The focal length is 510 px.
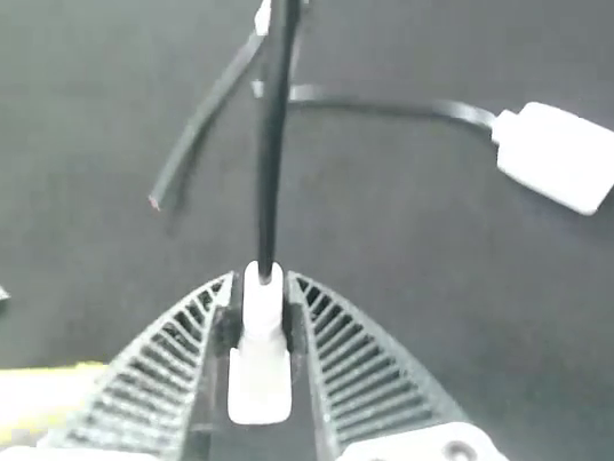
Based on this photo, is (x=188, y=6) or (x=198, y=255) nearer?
(x=198, y=255)

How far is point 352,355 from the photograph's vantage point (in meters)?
0.101

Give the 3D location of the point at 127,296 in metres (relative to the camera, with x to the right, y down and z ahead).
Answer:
(-0.082, 0.030, 0.238)

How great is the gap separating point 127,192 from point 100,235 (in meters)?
0.025

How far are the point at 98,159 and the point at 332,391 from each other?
0.722 ft

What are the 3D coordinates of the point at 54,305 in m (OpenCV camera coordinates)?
(-0.116, 0.035, 0.239)

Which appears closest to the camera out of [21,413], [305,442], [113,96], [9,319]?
[21,413]

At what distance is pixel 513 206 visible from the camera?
0.237 m

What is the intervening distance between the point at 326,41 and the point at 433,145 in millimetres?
91

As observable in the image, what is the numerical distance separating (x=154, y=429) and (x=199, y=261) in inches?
6.33

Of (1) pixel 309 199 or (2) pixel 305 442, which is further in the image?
(1) pixel 309 199

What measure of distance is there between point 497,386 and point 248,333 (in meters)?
0.125

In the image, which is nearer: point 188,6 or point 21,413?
point 21,413

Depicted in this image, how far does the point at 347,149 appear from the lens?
0.260 metres

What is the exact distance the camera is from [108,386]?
3.61 inches

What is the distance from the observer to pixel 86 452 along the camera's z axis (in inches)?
3.02

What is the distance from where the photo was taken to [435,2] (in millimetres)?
300

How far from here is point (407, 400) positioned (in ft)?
0.294

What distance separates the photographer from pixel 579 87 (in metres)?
0.263

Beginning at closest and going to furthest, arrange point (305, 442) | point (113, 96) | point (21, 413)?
point (21, 413) < point (305, 442) < point (113, 96)

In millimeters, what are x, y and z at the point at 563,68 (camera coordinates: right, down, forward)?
(135, -85, 270)

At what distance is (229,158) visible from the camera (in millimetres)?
264

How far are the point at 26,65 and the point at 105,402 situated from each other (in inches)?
11.04
